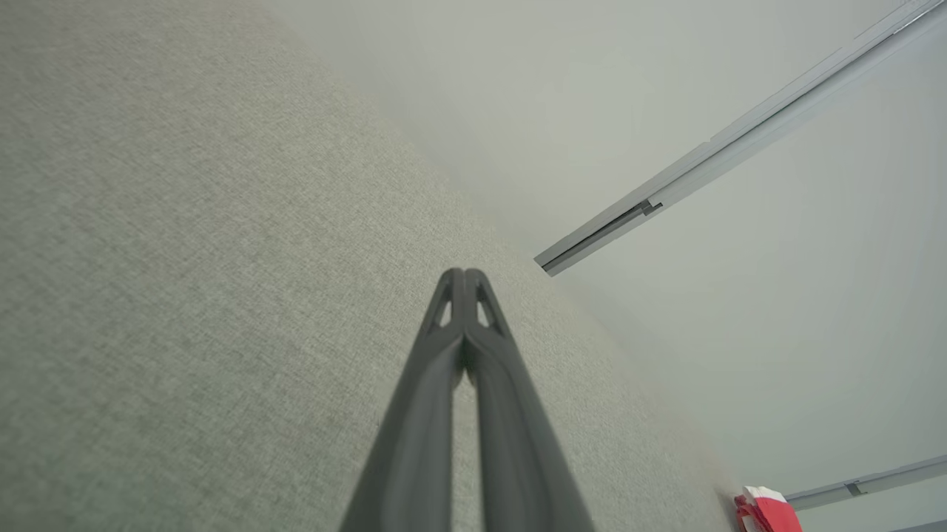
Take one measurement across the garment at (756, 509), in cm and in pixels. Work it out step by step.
Physical size: about 6.9 cm
Opposite edges: (736, 509), (793, 509)
Apparent size = 793 - 736 = 57 px
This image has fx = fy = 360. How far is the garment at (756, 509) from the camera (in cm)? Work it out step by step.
Distance = focal length * physical size / apparent size = 360 * 6.9 / 57 = 43.6 cm
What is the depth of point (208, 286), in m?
0.152
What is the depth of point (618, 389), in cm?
39.2
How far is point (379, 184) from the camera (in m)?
0.285
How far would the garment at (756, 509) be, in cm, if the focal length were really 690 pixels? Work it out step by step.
Distance = focal length * physical size / apparent size = 690 * 6.9 / 57 = 83.5 cm
